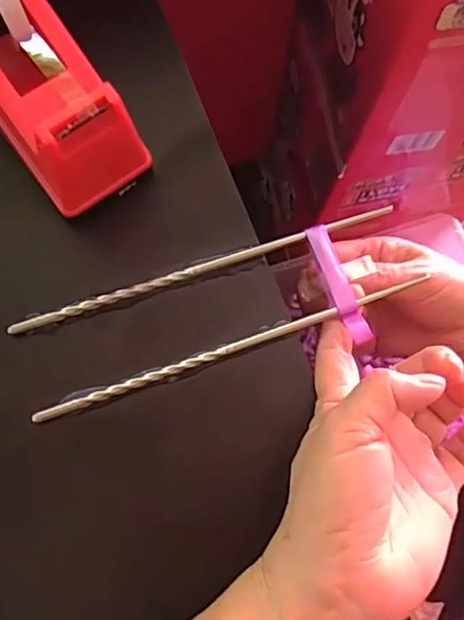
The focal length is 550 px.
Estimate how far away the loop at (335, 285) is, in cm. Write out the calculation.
Edge pixels: (312, 227), (362, 344)
True span ≈ 6.9 cm
Span in pixels = √((362 − 312)² + (344 − 227)²) = 127 px
Distance = focal length × true span ÷ span in pixels = 550 × 6.9 ÷ 127 = 29.9 cm
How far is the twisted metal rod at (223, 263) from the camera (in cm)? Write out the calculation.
Edge pixels: (7, 334), (393, 210)
True span ≈ 22.6 cm
Span in pixels = √((393 − 7)² + (334 − 210)²) = 405 px
Distance = focal length × true span ÷ span in pixels = 550 × 22.6 ÷ 405 = 30.7 cm
